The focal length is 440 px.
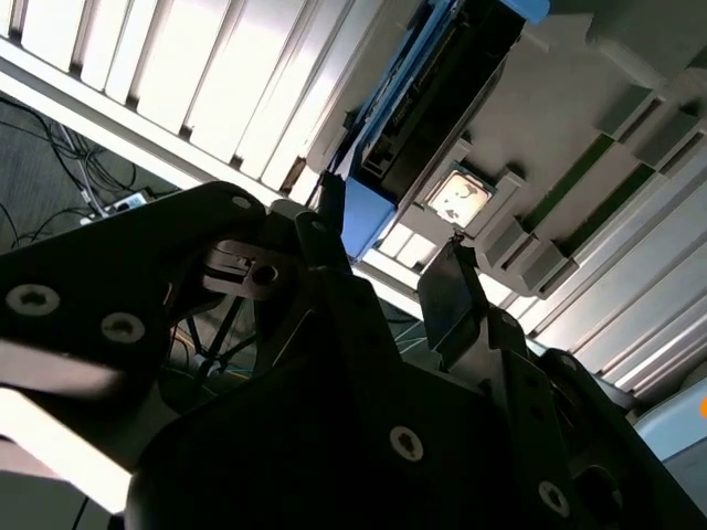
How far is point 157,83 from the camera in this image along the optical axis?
0.948ft

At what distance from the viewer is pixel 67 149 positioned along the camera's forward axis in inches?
46.14

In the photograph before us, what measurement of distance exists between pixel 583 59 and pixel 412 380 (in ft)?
0.85

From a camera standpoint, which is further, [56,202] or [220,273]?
[56,202]

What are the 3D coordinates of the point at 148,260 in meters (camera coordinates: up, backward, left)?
(0.001, -0.078, 0.036)

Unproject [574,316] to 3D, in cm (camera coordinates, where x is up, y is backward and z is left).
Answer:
(-4.4, -35.8, -18.4)

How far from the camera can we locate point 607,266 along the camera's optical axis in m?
0.33

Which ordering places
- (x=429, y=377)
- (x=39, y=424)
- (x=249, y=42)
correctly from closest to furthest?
(x=39, y=424) < (x=429, y=377) < (x=249, y=42)

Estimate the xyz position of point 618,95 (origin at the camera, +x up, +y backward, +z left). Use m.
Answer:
(0.103, -0.267, -0.164)

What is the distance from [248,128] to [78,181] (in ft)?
3.79

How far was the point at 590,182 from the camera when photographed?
0.29 metres

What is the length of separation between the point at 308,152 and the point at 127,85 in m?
0.13

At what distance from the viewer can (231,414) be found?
0.212ft

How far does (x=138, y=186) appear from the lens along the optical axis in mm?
1214

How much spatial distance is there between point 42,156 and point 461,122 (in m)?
1.39

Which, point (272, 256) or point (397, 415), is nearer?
point (397, 415)

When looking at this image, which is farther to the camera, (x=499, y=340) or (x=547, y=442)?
(x=499, y=340)

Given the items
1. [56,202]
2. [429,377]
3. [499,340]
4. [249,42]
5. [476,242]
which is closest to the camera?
[429,377]

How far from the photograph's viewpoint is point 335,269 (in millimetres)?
95

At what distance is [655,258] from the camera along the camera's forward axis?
1.075ft

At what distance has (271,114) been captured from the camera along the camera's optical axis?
295mm

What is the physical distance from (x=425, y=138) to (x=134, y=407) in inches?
4.56
